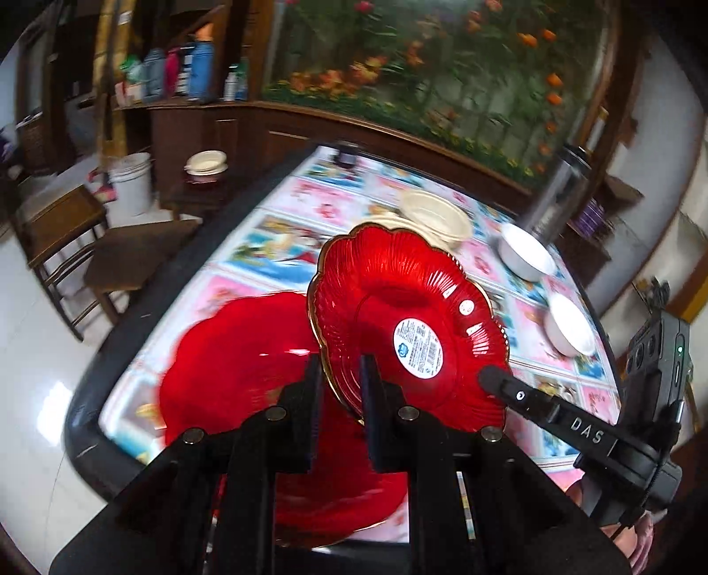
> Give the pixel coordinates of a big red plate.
(x=239, y=354)
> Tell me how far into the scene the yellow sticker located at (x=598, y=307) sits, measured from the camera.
No yellow sticker in view, so I can't say.
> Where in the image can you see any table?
(x=146, y=310)
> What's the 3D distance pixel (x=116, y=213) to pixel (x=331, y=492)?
Approximately 2.12 m.
